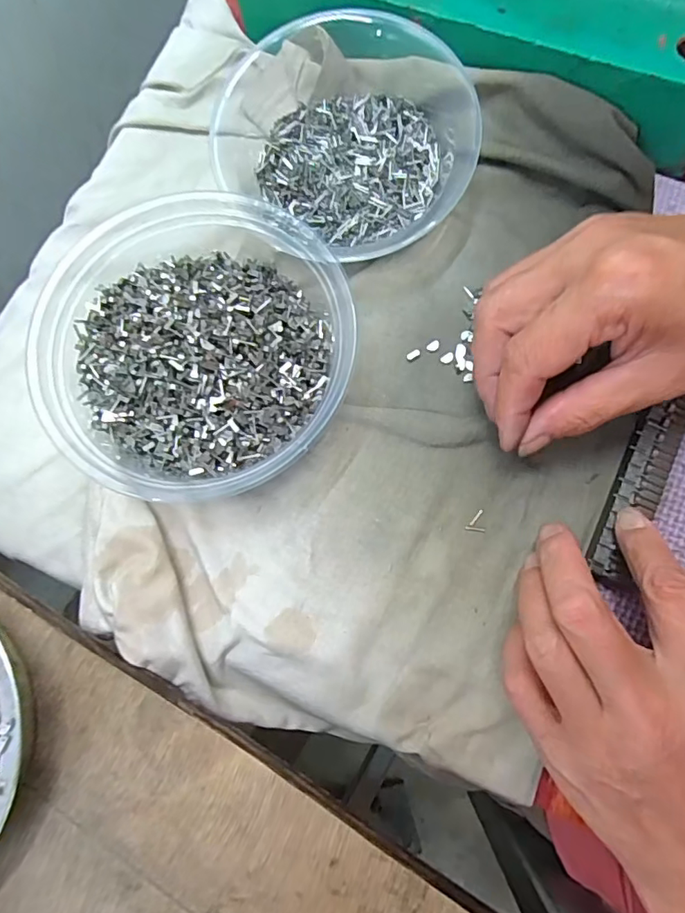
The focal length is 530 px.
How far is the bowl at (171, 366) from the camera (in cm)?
24.3
